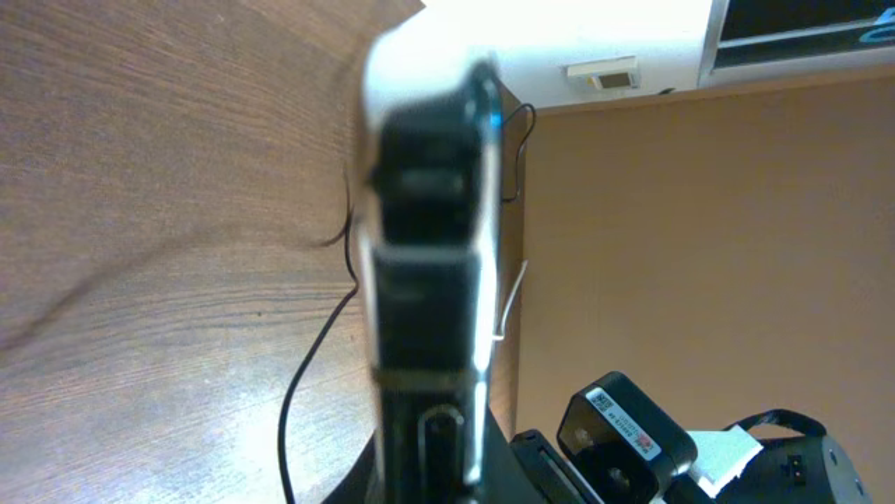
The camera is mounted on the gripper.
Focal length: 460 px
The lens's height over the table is 0.323 metres.
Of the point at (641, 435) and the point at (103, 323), the point at (103, 323) is lower.
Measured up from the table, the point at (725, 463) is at 0.344 metres.
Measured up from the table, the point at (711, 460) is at 0.339 metres.
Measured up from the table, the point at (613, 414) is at 0.305 metres.
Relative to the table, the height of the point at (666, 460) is 0.324 metres.
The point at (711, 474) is 0.339 metres above the table.
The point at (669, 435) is 0.324 metres above the table.
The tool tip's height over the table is 0.281 metres.
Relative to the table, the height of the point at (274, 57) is 0.000 metres.
